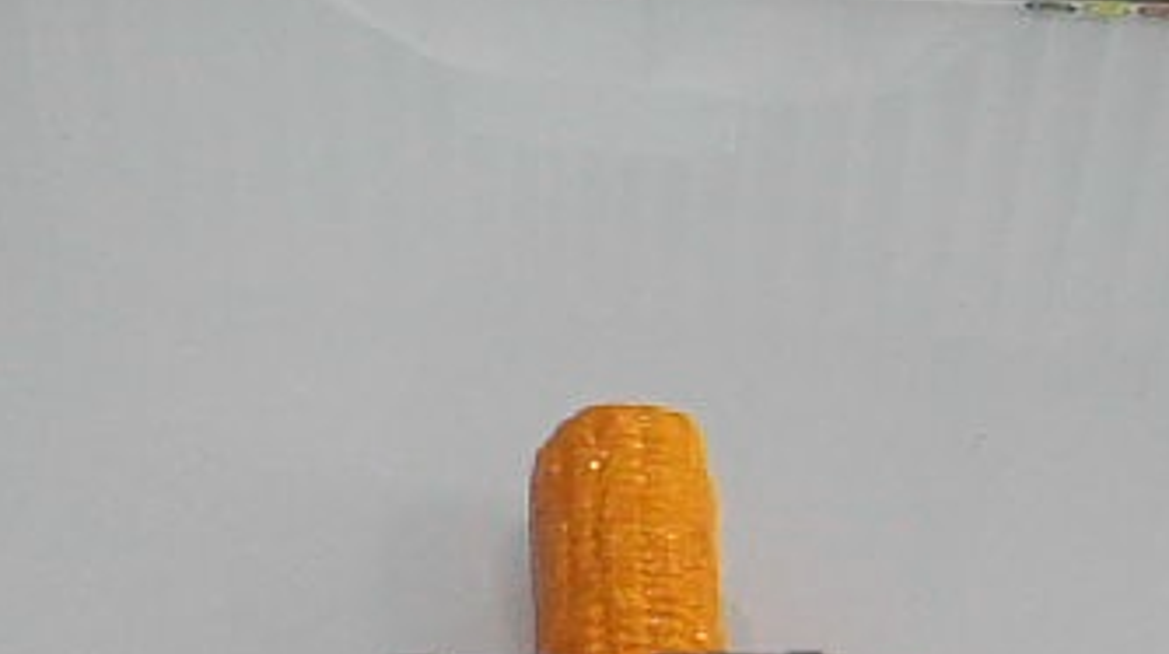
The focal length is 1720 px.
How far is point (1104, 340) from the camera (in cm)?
55.1
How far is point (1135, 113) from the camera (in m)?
0.743
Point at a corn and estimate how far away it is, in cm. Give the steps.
Location: (628, 522)
Opposite edges: (535, 591), (720, 581)
Apparent size = sqrt((720 - 535)^2 + (591 - 581)^2) = 185 px
True size: about 3.9 cm
Distance = focal length * true size / apparent size = 1720 * 3.9 / 185 = 36.3 cm
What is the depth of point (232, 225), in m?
0.602
